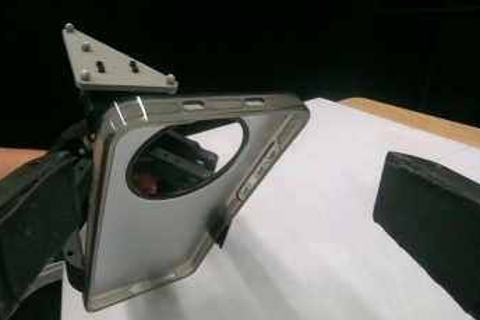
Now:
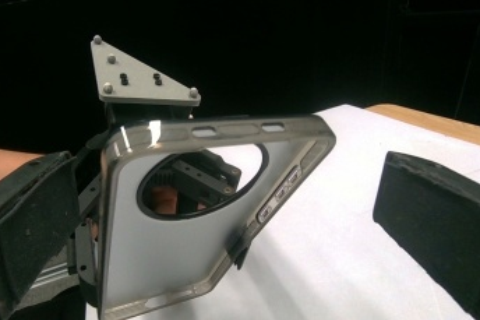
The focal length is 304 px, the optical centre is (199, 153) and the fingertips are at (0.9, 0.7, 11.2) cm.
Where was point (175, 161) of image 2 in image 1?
[155, 146]
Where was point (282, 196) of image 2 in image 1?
[261, 172]
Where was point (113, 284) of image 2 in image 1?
[100, 269]
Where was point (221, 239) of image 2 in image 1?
[203, 219]
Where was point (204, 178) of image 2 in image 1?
[183, 163]
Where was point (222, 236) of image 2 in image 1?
[204, 216]
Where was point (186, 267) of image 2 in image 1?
[170, 249]
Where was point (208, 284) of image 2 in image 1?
[191, 266]
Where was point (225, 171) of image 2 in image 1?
[202, 156]
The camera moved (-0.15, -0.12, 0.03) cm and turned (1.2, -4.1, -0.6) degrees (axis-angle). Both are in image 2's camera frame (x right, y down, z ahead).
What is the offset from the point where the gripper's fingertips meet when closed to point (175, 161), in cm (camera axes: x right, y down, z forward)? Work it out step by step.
Match in image 1: (155, 146)
Lens distortion: small
With the camera's turn undone = (155, 146) rotated by (-1.2, 4.1, 0.6) degrees = (177, 152)
Parallax in y = 152 - 161 = -9 px, too small to triangulate
Depth by eye ≈ 21.9 cm
Right of the camera = (x - centre x) * depth / focal length = (175 - 199) * 21.9 / 304 = -1.7 cm
Down from the camera = (y - centre y) * depth / focal length = (161 - 153) * 21.9 / 304 = 0.6 cm
From the fingertips = (right, down, depth) - fingertips = (-1.7, 0.6, 21.9) - (0.9, 0.7, 11.2) = (-2.6, -0.1, 10.7) cm
Between the fingers? no
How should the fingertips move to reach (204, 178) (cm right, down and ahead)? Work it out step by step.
Match in image 1: (183, 163)
Lens distortion: small
With the camera's turn undone = (183, 163) rotated by (-1.2, 4.1, 0.6) degrees = (205, 169)
Parallax in y = 169 - 178 = -9 px, too small to triangulate
Depth by eye ≈ 20.9 cm
Right of the camera = (x - centre x) * depth / focal length = (204 - 199) * 20.9 / 304 = 0.3 cm
Down from the camera = (y - centre y) * depth / focal length = (178 - 153) * 20.9 / 304 = 1.7 cm
From the fingertips = (right, down, depth) - fingertips = (0.3, 1.7, 20.9) - (0.9, 0.7, 11.2) = (-0.6, 1.0, 9.7) cm
Between the fingers? no
